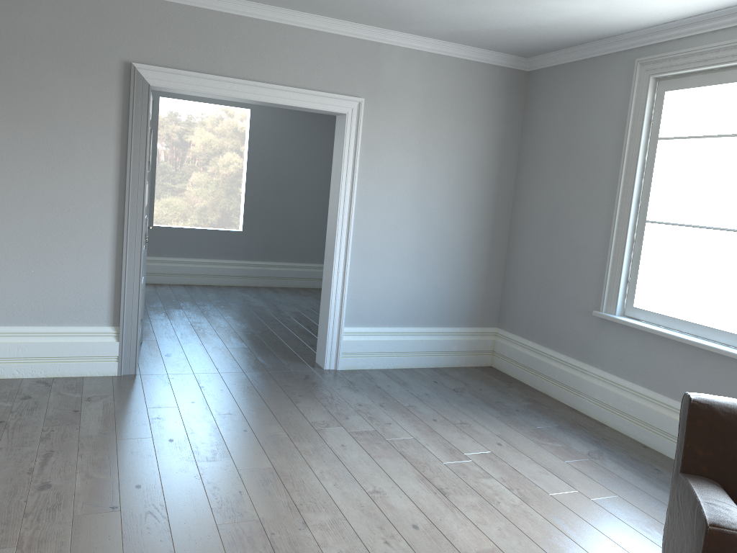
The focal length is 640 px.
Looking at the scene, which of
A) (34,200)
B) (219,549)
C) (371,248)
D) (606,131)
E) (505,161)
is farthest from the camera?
(505,161)

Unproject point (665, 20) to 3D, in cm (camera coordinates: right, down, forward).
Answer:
(190, -161, 408)

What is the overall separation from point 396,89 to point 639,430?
3110mm

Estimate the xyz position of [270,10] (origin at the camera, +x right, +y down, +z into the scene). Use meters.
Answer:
(-0.71, -1.89, 4.62)

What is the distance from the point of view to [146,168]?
4.50m

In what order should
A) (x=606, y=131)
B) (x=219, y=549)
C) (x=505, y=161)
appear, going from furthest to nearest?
(x=505, y=161) → (x=606, y=131) → (x=219, y=549)

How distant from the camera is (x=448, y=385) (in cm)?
513

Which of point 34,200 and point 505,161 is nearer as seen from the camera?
point 34,200

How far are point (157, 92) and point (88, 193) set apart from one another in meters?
4.26

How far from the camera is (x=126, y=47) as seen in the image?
4.34 meters

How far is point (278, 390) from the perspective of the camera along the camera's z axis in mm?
4619

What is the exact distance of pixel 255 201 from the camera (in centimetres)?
889

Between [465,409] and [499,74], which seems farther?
[499,74]

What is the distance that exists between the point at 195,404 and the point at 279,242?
5.10 meters

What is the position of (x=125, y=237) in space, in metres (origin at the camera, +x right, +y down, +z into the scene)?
(-1.71, -0.25, 4.49)

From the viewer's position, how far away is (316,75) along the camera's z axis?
4.88 m

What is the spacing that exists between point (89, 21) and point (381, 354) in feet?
10.8

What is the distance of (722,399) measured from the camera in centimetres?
255

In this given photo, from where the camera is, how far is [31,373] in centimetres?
439

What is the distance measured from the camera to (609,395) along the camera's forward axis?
14.8 ft

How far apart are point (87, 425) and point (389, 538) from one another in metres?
1.95

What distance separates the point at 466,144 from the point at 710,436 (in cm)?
348

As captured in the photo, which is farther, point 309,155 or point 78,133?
point 309,155
